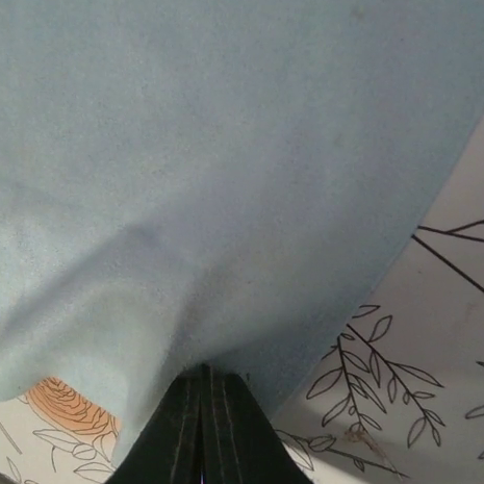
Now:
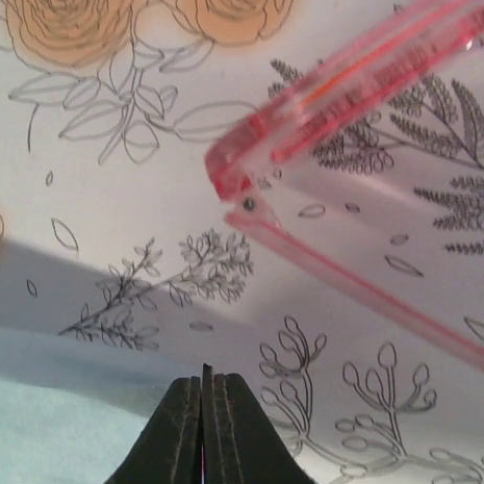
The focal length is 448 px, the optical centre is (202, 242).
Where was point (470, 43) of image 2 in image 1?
out of view
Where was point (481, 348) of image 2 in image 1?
out of view
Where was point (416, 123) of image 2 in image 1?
out of view
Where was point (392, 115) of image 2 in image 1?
out of view
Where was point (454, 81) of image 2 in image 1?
out of view
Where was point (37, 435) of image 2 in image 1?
[83, 30]
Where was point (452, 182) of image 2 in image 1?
out of view
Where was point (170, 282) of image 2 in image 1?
out of view
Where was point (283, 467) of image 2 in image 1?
on the gripper
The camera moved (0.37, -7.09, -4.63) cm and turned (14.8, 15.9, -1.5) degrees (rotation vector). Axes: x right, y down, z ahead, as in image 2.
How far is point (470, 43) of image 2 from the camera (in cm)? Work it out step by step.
In image 1: out of view, so can't triangulate
Depth by eye ≈ 9.3 cm
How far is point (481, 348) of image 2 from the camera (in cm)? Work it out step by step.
In image 1: out of view, so can't triangulate
Depth by eye ≈ 10.0 cm
